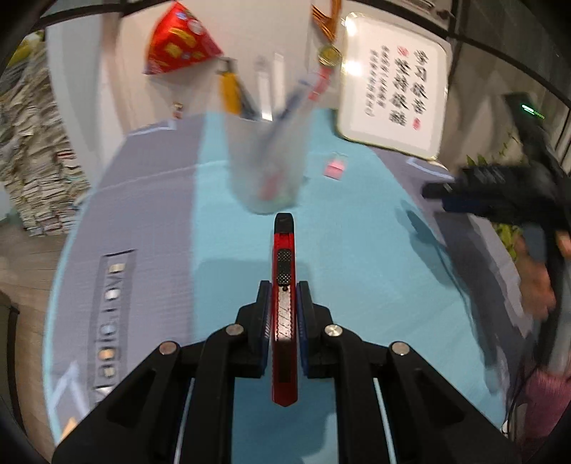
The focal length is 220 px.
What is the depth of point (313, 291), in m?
0.160
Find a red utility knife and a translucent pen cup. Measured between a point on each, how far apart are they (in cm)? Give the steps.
Red utility knife: pixel (284, 347), depth ≈ 9.7 cm
Translucent pen cup: pixel (266, 154), depth ≈ 15.6 cm
Difference across the image ≈ 11.6 cm
Depth difference = 15.6 − 9.7 = 5.9 cm
Distance = √(difference across the image² + depth difference²) = √(11.6² + 5.9²) = 13.0 cm
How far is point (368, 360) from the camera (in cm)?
5.7
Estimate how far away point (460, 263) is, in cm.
18.2
